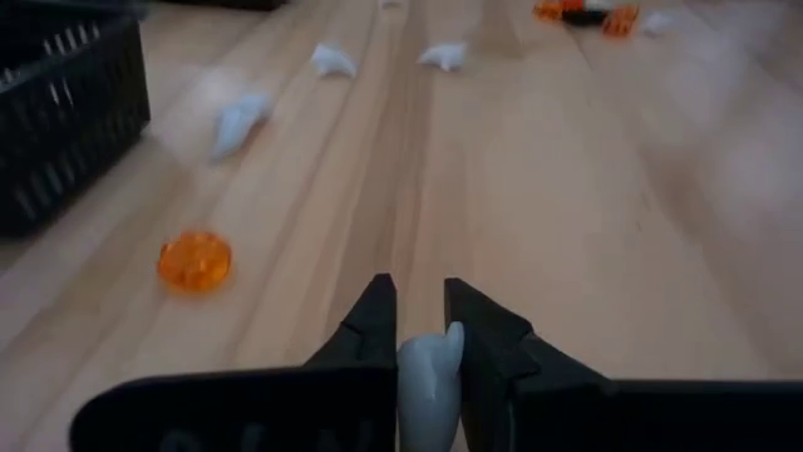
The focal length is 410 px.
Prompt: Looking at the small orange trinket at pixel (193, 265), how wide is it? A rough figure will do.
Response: roughly 0.02 m

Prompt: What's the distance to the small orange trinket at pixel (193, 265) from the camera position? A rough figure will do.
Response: roughly 0.14 m

